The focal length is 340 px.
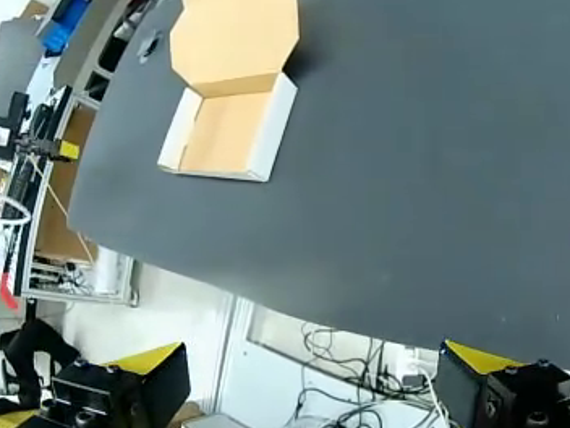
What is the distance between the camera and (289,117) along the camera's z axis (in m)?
0.44

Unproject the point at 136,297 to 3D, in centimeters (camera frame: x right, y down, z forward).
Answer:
(-81.6, 44.2, 170.2)

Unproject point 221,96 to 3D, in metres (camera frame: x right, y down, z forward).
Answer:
(-0.108, -0.194, 0.536)

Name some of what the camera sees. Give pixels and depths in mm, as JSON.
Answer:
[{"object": "box", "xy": [229, 130], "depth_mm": 500}]

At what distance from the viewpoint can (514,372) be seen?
7.1cm

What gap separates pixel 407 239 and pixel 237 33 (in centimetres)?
36.4

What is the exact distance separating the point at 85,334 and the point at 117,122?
6.331 feet

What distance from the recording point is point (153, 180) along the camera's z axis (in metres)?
0.58

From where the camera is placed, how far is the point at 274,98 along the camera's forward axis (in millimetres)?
416

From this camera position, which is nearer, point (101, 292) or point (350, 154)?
point (350, 154)

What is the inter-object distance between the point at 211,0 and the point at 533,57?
1.496ft

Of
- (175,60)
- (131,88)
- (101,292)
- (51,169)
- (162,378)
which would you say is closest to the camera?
(162,378)

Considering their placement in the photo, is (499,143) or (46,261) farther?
(46,261)

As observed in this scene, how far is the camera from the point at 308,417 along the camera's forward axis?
3.212 ft

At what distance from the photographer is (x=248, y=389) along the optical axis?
3.713 ft

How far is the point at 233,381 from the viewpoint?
1175 mm

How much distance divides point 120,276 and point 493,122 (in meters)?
1.79

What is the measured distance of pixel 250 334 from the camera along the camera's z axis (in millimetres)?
1228
